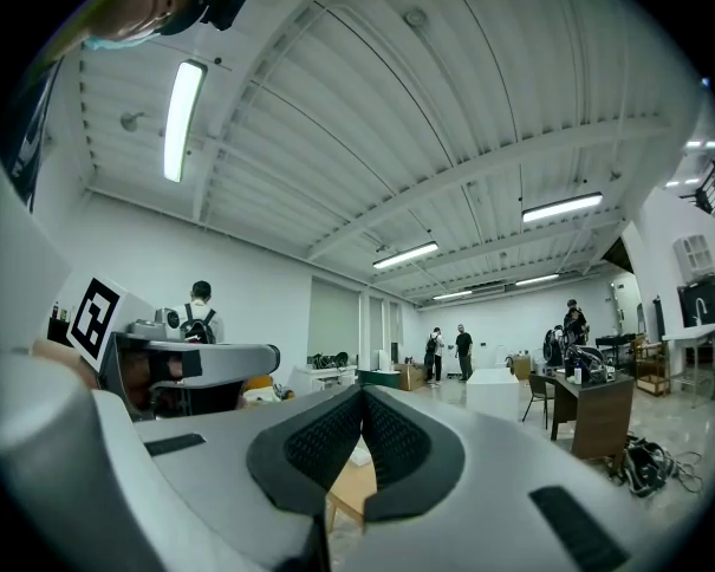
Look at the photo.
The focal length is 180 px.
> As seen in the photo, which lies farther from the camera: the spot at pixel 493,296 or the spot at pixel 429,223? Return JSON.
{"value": "spot at pixel 493,296"}
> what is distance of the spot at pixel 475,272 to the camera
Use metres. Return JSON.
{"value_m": 4.10}
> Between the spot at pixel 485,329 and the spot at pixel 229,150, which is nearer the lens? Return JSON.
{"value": "spot at pixel 229,150"}
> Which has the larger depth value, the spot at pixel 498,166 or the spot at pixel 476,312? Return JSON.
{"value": "spot at pixel 476,312"}
